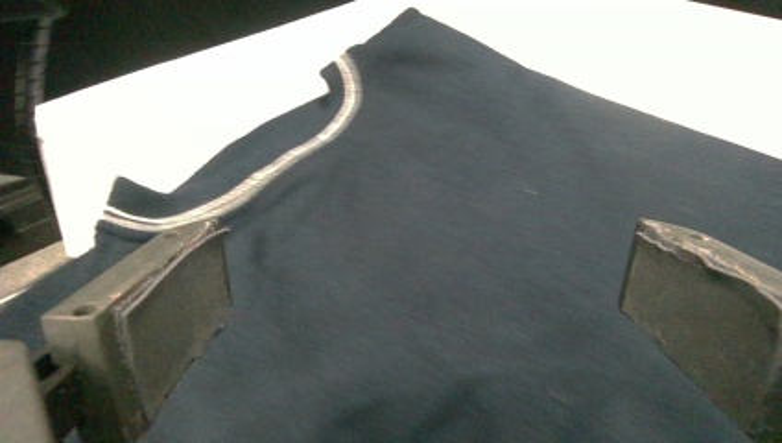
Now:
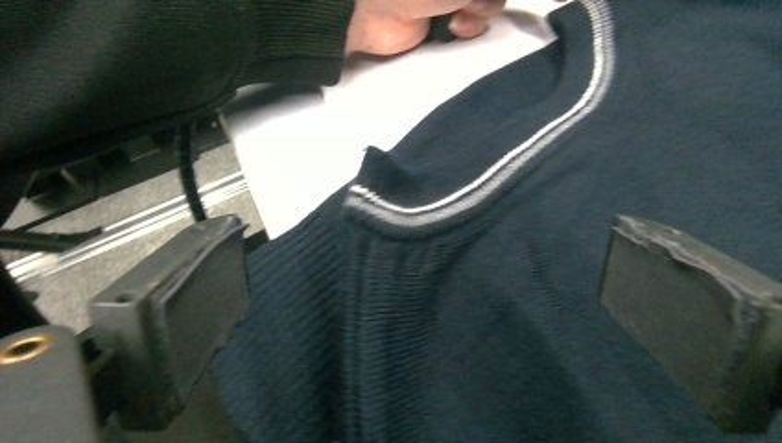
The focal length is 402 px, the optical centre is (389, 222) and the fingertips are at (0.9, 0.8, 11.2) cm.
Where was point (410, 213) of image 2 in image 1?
[160, 222]
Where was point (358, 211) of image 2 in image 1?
[106, 223]
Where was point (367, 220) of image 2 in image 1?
[113, 229]
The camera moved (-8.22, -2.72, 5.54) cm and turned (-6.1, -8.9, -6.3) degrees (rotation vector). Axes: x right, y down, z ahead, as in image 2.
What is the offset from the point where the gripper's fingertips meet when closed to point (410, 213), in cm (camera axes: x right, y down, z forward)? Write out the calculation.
In image 1: (160, 222)
Lens distortion: small
Corrected for the turn = (160, 222) rotated by (6.1, 8.9, 6.3) degrees = (238, 160)
Disparity in x = 238 − 410 = -172 px
Pixels from centre = 238 − 389 = -151 px
Depth = (focal length × move right − pixels from centre × move ahead) / disparity = (402 × (-8.22) − (-151) × 5.54) / (-172) = (-3304.44 − (-836.54)) / (-172) = -2467.9 / (-172) = 14.3 cm
Right of the camera = (x − centre x) × depth / focal length = (410 − 389) × 14.3 / 402 = 0.7 cm
Down from the camera = (y − centre y) × depth / focal length = (213 − 222) × 14.3 / 402 = -0.3 cm
Offset = (right, down, depth) − fingertips = (0.7, -0.3, 14.3) − (0.9, 0.8, 11.2) = (-0.2, -1.1, 3.1) cm
Would the fingertips close on that exact spot? no
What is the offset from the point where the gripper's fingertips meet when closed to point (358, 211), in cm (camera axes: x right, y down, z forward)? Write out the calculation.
In image 1: (106, 223)
Lens distortion: small
Corrected for the turn = (106, 223) rotated by (6.1, 8.9, 6.3) degrees = (192, 156)
Disparity in x = 192 − 358 = -166 px
Pixels from centre = 192 − 389 = -197 px
Depth = (focal length × move right − pixels from centre × move ahead) / disparity = (402 × (-8.22) − (-197) × 5.54) / (-166) = (-3304.44 − (-1091.38)) / (-166) = -2213.06 / (-166) = 13.3 cm
Right of the camera = (x − centre x) × depth / focal length = (358 − 389) × 13.3 / 402 = -1.0 cm
Down from the camera = (y − centre y) × depth / focal length = (211 − 222) × 13.3 / 402 = -0.4 cm
Offset = (right, down, depth) − fingertips = (-1.0, -0.4, 13.3) − (0.9, 0.8, 11.2) = (-1.9, -1.2, 2.1) cm
Would the fingertips close on that exact spot? no
